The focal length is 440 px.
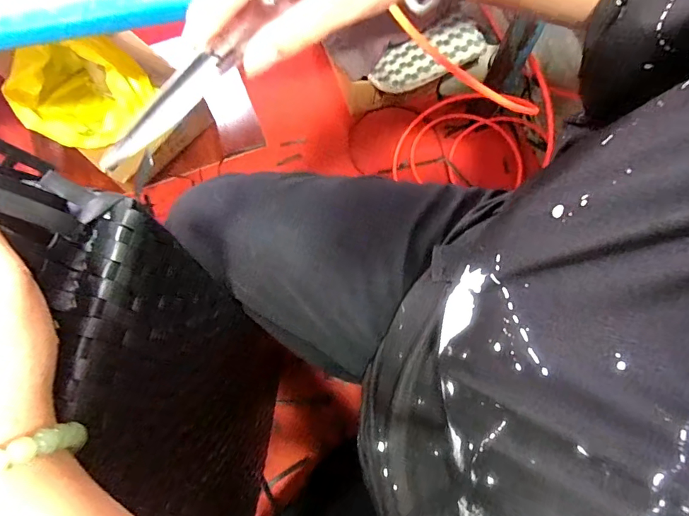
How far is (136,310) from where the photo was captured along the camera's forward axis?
0.717 feet

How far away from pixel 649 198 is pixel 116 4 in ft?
1.93

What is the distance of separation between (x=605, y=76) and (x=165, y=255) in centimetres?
28.8

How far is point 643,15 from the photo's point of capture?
0.782 feet

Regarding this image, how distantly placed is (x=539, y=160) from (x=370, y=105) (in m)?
0.41

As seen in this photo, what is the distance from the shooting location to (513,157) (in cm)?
99.4

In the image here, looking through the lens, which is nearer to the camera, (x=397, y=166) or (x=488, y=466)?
(x=488, y=466)

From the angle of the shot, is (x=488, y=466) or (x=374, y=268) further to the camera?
(x=374, y=268)

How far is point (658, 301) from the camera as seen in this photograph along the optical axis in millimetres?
165

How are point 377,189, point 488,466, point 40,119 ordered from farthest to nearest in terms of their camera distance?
point 40,119, point 377,189, point 488,466

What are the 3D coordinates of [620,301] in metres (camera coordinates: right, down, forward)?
(0.111, 0.017, 0.174)

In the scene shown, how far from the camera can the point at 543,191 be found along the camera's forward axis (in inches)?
9.30

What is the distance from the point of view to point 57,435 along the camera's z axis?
142 millimetres

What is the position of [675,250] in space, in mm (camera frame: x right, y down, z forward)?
(122, -3, 160)

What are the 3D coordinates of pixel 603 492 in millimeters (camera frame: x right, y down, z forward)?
(97, 88, 162)

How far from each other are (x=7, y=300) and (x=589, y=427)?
0.697 ft

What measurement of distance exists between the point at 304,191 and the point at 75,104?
2.521 ft

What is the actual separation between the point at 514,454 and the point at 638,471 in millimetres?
53

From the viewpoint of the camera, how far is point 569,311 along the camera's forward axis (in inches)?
7.49

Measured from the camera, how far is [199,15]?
2.011 ft

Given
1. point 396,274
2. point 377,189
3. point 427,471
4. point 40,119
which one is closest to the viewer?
point 427,471

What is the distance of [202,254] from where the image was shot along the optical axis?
41.5 centimetres

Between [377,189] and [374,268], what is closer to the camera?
[374,268]
